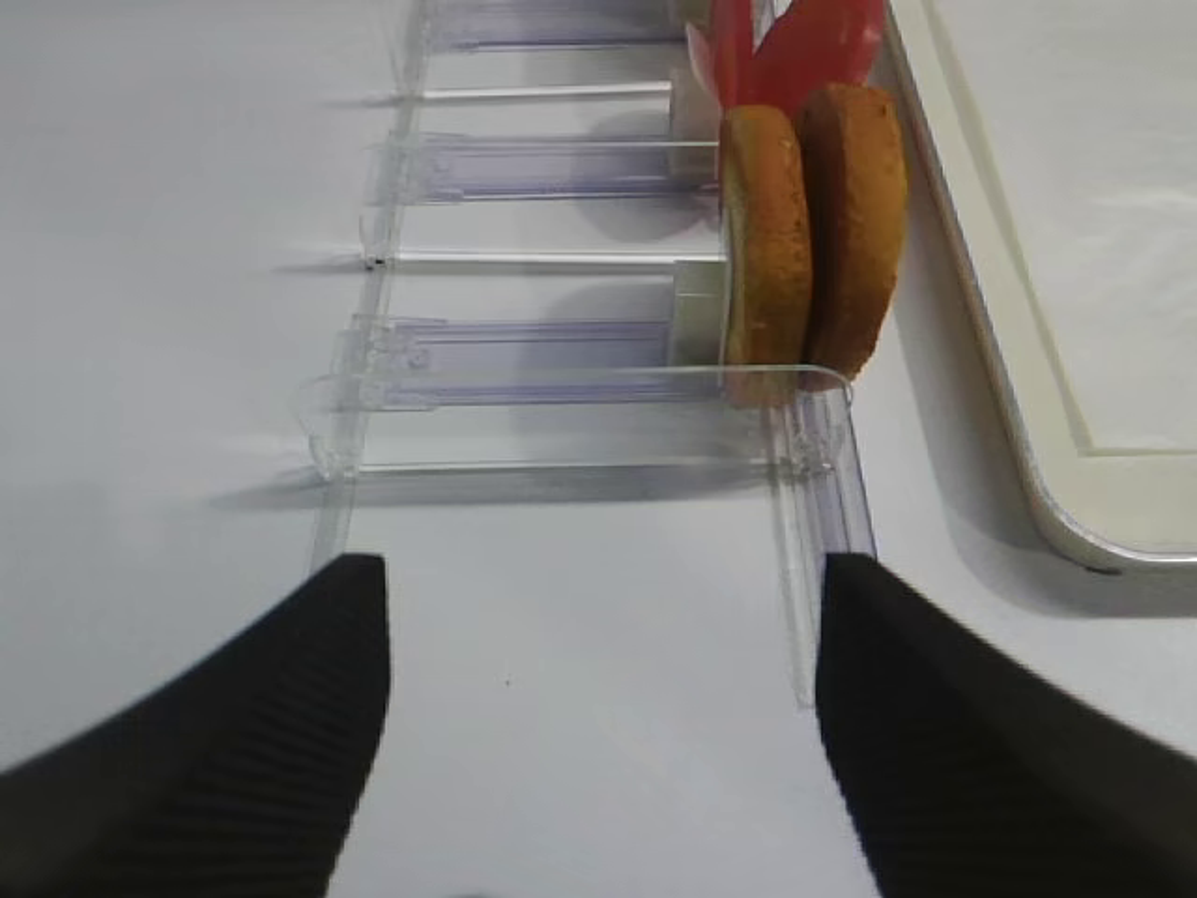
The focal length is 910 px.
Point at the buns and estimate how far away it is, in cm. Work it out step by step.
Pixel: (799, 236)
Endpoints: (813, 96), (818, 364)
Size in the image = √((818 − 813)² + (364 − 96)²) = 268 px
Actual size ≈ 8.4 cm
Distance = focal length × actual size ÷ size in the image = 910 × 8.4 ÷ 268 = 28.5 cm
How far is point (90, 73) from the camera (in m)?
0.47
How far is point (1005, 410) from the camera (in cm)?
32.1
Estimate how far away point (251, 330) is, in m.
0.37
